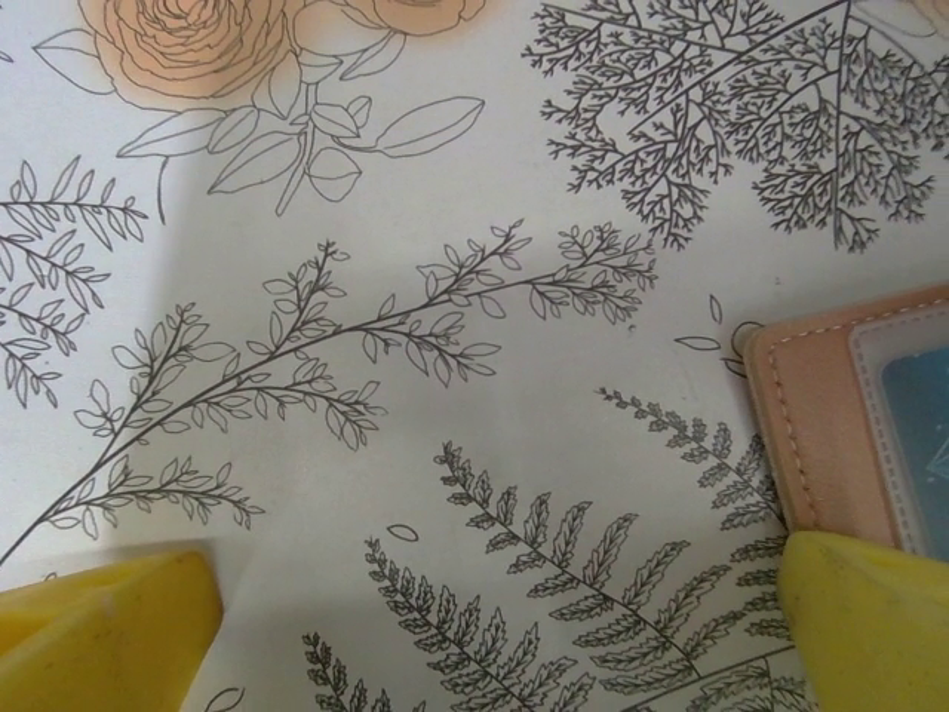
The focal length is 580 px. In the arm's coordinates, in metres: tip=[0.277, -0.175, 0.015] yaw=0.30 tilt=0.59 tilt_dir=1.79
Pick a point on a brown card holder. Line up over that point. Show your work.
Brown card holder: pixel (808, 374)
Where the gripper would land: (489, 565)
Gap right in the picture ≈ 0.053 m
Gap up in the picture ≈ 0.031 m
Picture right, in the arm's axes = (cos(yaw), sin(yaw)) = (cos(0.30), sin(0.30)) = (0.955, 0.296)
Picture up, in the arm's axes = (-sin(yaw), cos(yaw)) = (-0.296, 0.955)
Move = gap right × picture right + gap up × picture up = 0.053 × (0.955, 0.296) + 0.031 × (-0.296, 0.955) = (0.041, 0.045) m
Target = tip + move = (0.277, -0.175) + (0.041, 0.045) = (0.318, -0.130) m
Length of the move = √(0.041² + 0.045²) = 0.061 m
Lined up before the move (within 0.02 m)? 0.061 ≥ 0.02, so no
